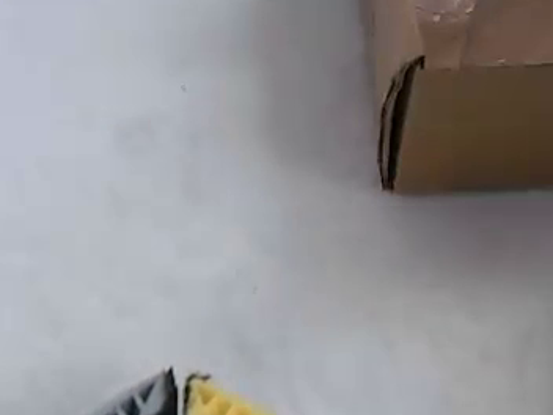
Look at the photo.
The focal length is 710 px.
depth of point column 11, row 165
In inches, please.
Approx. 9 in.
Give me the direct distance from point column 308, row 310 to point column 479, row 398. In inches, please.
Approx. 2 in.
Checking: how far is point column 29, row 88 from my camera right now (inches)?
Approx. 9 in.
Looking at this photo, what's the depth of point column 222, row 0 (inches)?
Approx. 10 in.
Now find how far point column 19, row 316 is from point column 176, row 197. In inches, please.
Approx. 2 in.
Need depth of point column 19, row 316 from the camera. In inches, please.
Approx. 7 in.
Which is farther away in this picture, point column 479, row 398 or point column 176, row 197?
Point column 176, row 197.
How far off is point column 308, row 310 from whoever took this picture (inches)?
Approx. 7 in.
